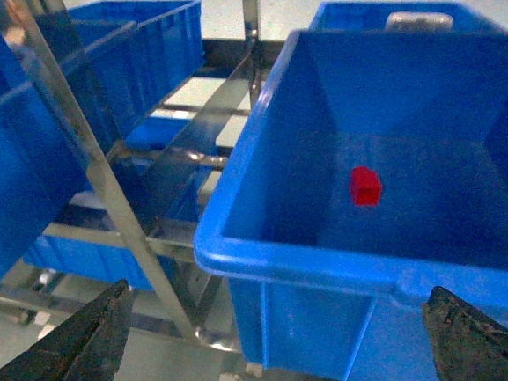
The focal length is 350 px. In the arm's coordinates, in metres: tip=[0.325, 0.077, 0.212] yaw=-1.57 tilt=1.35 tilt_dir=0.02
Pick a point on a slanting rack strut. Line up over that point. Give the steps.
Slanting rack strut: at (91, 162)
Spot straight below the gripper: below the image
Gap right in the image ≈ -0.180 m
Gap up in the image ≈ 0.240 m
Image right, in the arm's axes = (cos(yaw), sin(yaw)) = (cos(-1.57), sin(-1.57)) = (0.001, -1.000)
Image up, in the arm's axes = (-sin(yaw), cos(yaw)) = (1.000, 0.001)
Move = gap right · image right + gap up · image up = -0.180 · (0.001, -1.000) + 0.240 · (1.000, 0.001) = (0.240, 0.180) m
Goal = tip + move = (0.325, 0.077) + (0.240, 0.180) = (0.565, 0.257) m
Length of the move = √(0.240² + 0.180²) = 0.300 m
Lined up to begin with (within 0.02 m)? 0.300 ≥ 0.02, so no
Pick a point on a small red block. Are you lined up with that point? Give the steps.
Small red block: at (365, 186)
Spot straight below the gripper: below the image
Gap right in the image ≈ 0.133 m
Gap up in the image ≈ 0.309 m
Image right, in the arm's axes = (cos(yaw), sin(yaw)) = (cos(-1.57), sin(-1.57)) = (0.001, -1.000)
Image up, in the arm's axes = (-sin(yaw), cos(yaw)) = (1.000, 0.001)
Move = gap right · image right + gap up · image up = 0.133 · (0.001, -1.000) + 0.309 · (1.000, 0.001) = (0.309, -0.133) m
Goal = tip + move = (0.325, 0.077) + (0.309, -0.133) = (0.634, -0.056) m
Length of the move = √(0.309² + (-0.133)²) = 0.336 m
Lined up (within 0.02 m)? 0.336 ≥ 0.02, so no
